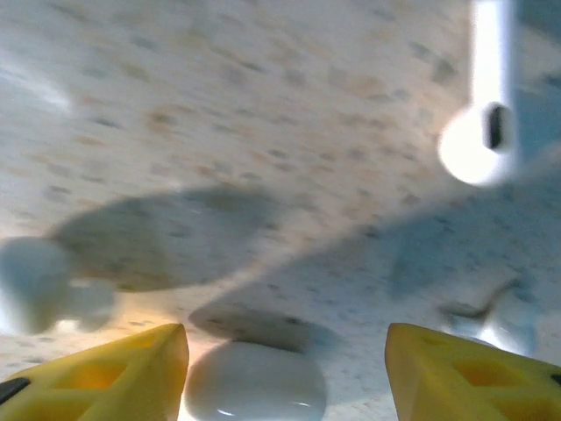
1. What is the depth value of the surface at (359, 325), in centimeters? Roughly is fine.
11 centimeters
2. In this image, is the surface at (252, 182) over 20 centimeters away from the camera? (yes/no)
no
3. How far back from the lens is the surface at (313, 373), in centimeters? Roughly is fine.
10 centimeters
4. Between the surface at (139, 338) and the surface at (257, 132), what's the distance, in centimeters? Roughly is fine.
6 centimeters
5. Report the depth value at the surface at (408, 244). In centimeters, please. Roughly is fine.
9 centimeters
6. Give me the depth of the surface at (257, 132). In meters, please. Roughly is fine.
0.06 meters
